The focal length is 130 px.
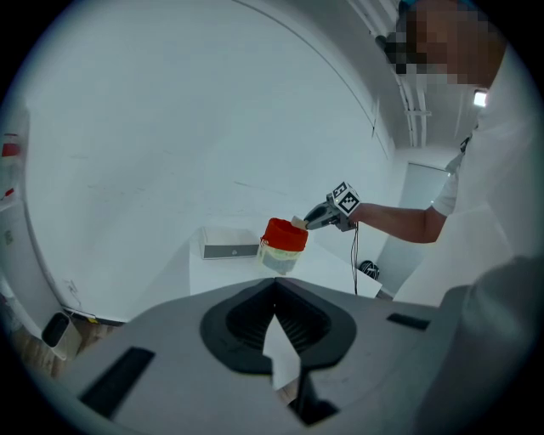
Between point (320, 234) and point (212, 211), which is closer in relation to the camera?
point (212, 211)

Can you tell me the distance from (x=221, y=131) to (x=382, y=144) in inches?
75.47

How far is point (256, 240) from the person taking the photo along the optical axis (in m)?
0.58

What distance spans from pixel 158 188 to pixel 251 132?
1.474 ft

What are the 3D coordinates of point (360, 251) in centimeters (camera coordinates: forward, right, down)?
(156.3, 123.0, 46.8)

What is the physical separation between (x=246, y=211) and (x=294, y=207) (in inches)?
11.93

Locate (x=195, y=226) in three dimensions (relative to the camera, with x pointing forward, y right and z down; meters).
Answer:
(0.514, -0.336, 0.038)

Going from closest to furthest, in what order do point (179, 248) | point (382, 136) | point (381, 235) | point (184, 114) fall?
point (184, 114) → point (179, 248) → point (382, 136) → point (381, 235)

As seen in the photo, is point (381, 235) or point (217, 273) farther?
point (381, 235)

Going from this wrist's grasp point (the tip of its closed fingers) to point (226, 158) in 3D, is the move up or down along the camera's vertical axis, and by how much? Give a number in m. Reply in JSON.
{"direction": "up", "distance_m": 0.302}

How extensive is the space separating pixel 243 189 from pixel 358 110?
1.26m

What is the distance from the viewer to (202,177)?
0.47 m

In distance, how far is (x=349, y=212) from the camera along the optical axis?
0.36 m

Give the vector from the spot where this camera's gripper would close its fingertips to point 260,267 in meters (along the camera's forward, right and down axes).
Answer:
(0.399, -0.058, 0.151)

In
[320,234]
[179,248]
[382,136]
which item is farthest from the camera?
[382,136]

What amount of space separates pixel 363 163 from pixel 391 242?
5.558ft

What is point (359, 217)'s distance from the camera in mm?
382

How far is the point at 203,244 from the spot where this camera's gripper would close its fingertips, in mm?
425

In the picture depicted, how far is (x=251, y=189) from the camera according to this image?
0.60 meters

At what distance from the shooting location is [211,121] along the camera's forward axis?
0.41 metres

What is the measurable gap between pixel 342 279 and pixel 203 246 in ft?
2.11

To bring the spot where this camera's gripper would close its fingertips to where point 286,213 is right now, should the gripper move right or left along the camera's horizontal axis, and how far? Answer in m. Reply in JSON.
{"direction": "right", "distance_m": 0.070}

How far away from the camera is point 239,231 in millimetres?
605

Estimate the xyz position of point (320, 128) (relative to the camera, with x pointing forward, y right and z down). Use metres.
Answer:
(0.690, 0.304, -0.564)

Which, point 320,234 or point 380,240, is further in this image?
point 380,240

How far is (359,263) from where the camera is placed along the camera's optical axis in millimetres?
1693

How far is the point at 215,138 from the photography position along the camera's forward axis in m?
0.45
